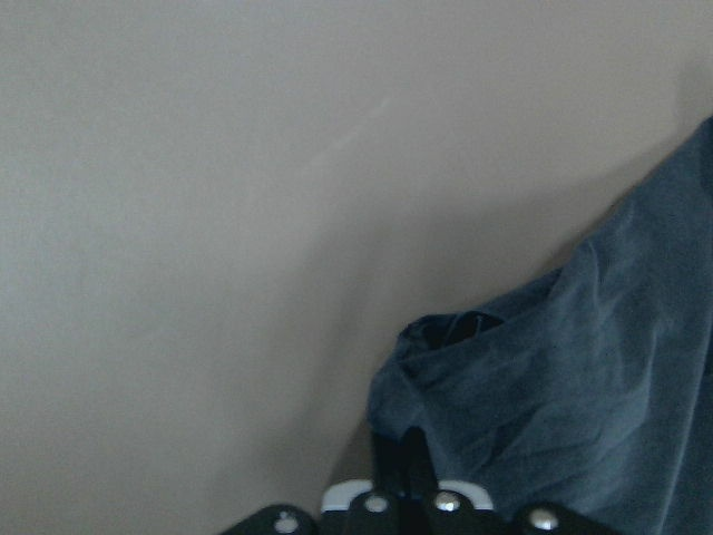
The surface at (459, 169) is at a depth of 0.197 meters.
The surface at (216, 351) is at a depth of 0.162 meters.
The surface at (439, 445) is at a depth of 0.160 meters.
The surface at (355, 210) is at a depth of 0.182 meters.
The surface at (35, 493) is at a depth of 0.143 meters.
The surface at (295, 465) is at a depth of 0.167 meters.
